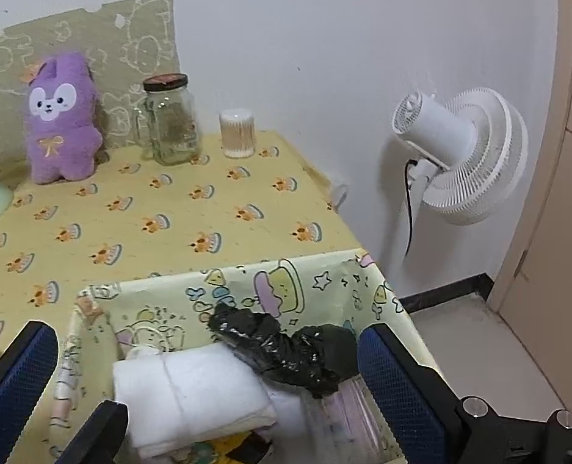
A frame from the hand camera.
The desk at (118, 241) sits 42.3 cm from the camera.
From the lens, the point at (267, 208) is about 48.6 cm away.
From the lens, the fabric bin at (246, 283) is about 24.4 cm away.
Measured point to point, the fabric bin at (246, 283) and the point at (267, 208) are 25.0 cm apart.
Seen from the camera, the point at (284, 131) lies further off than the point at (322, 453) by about 53.6 cm.
